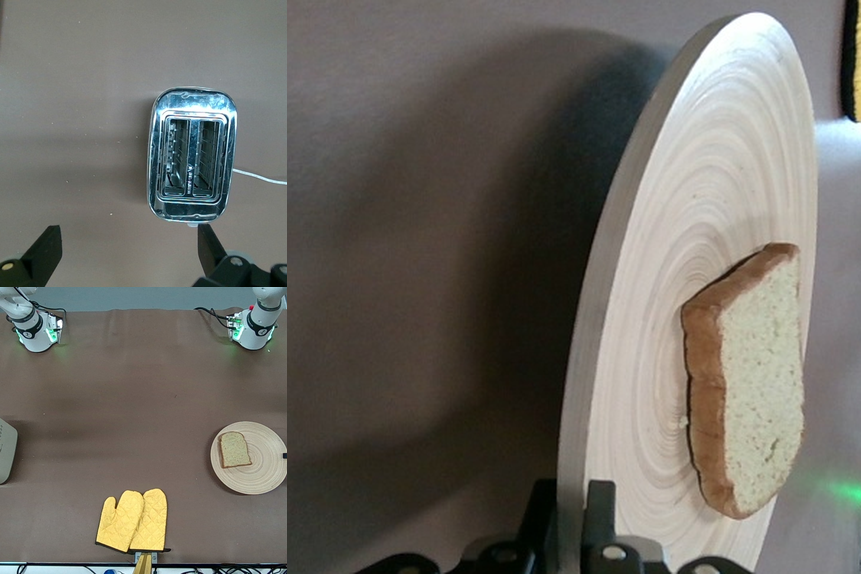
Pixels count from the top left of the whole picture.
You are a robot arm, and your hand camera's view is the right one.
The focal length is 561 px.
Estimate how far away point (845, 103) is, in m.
0.515
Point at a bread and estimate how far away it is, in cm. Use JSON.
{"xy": [761, 390], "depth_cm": 31.7}
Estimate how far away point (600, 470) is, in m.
0.204
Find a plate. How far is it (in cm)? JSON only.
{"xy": [703, 260], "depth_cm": 28.1}
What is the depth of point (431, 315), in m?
0.176
